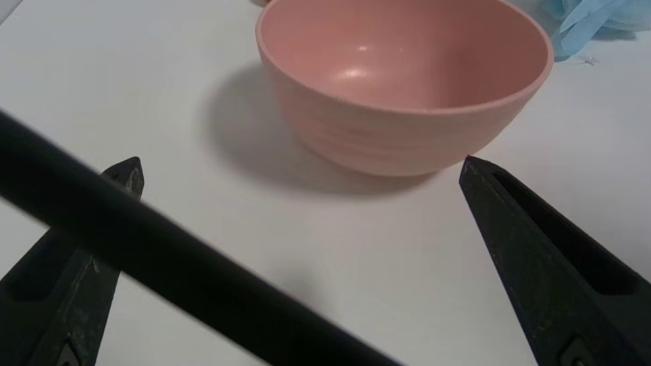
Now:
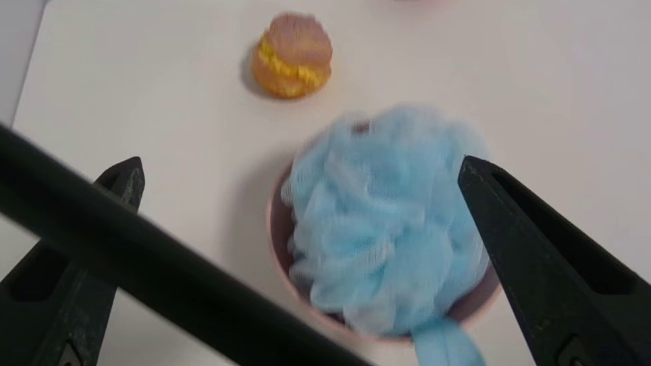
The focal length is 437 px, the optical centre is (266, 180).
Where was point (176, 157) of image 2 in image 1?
[172, 42]
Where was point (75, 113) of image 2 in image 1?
[75, 13]
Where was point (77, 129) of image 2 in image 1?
[74, 22]
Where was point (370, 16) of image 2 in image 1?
out of view
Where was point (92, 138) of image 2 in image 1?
[87, 28]
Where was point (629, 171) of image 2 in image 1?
out of view
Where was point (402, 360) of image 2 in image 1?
[417, 199]
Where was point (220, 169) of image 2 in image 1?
[217, 51]
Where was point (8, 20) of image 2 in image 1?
out of view
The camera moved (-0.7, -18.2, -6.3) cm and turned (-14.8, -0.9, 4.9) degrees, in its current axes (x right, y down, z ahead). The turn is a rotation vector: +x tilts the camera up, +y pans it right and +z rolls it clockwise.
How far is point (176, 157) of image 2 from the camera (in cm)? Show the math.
Same point in image 1: (172, 42)
Lens distortion: small
Without the rotation = (172, 42) rotated by (14.8, 0.9, -4.9) degrees = (150, -86)
Shift in y = -86 - 157 = -243 px
Pixels from centre = -86 - 180 = -266 px
Depth = (focal length * move down - pixels from centre * move ahead) / shift = (437 * (-18.2) - (-266) * (-6.3)) / (-243) = (-7953.4 - 1675.8) / (-243) = -9629.2 / (-243) = 39.6 cm
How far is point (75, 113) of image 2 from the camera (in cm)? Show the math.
Same point in image 1: (75, 13)
Lens distortion: small
Without the rotation = (75, 13) rotated by (14.8, 0.9, -4.9) degrees = (36, -112)
Shift in y = -112 - 113 = -225 px
Pixels from centre = -112 - 180 = -292 px
Depth = (focal length * move down - pixels from centre * move ahead) / shift = (437 * (-18.2) - (-292) * (-6.3)) / (-225) = (-7953.4 - 1839.6) / (-225) = -9793 / (-225) = 43.5 cm
